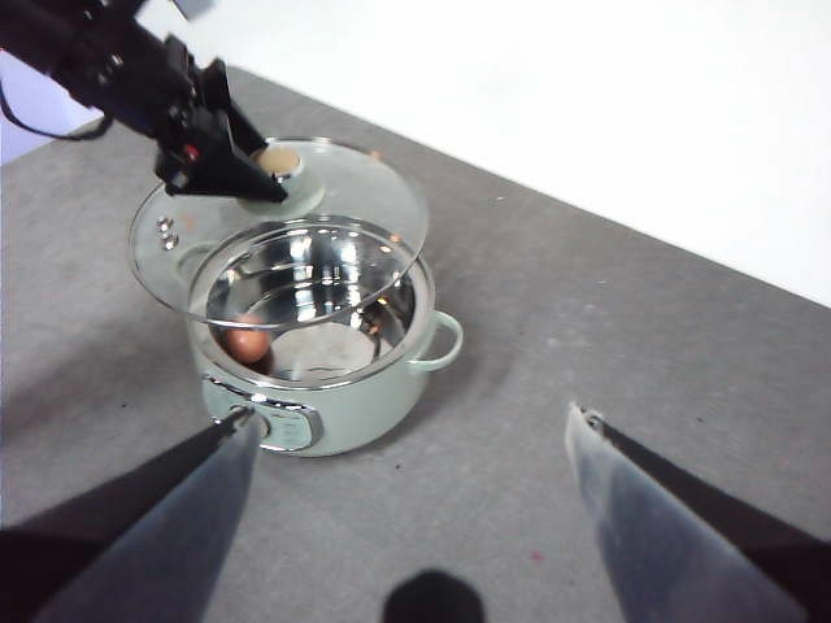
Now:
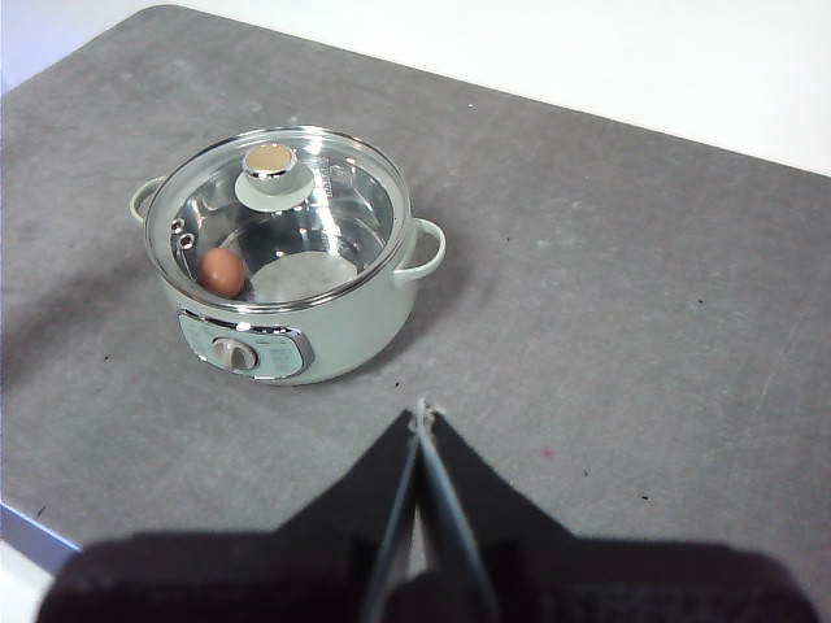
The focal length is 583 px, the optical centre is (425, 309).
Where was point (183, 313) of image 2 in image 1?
[207, 378]
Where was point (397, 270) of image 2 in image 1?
[414, 361]
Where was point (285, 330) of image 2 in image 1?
[299, 406]
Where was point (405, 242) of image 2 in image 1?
[424, 333]
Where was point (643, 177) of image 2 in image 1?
[656, 288]
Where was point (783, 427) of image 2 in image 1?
hidden
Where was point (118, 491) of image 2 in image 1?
hidden
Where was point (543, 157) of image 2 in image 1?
[562, 257]
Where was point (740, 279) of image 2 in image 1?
[741, 403]
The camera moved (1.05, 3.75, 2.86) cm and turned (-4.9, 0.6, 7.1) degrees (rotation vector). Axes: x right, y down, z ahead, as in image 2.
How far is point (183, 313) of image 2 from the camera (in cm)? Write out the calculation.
In image 1: (207, 378)
Lens distortion: small
With the camera's turn undone = (207, 378) rotated by (4.9, -0.6, -7.1) degrees = (209, 355)
Disparity in y = 355 - 313 = 42 px
Pixels from centre = 355 - 309 = 46 px
Depth = (focal length * move down - pixels from centre * move ahead) / disparity = (583 * 3.75 - 46 * 2.86) / 42 = (2186.25 - 131.56) / 42 = 2054.69 / 42 = 48.9 cm
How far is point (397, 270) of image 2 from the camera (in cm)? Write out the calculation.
In image 1: (414, 361)
Lens distortion: small
With the camera's turn undone = (414, 361) rotated by (4.9, -0.6, -7.1) degrees = (411, 312)
Disparity in y = 312 - 270 = 42 px
Pixels from centre = 312 - 309 = 3 px
Depth = (focal length * move down - pixels from centre * move ahead) / disparity = (583 * 3.75 - 3 * 2.86) / 42 = (2186.25 - 8.58) / 42 = 2177.67 / 42 = 51.8 cm
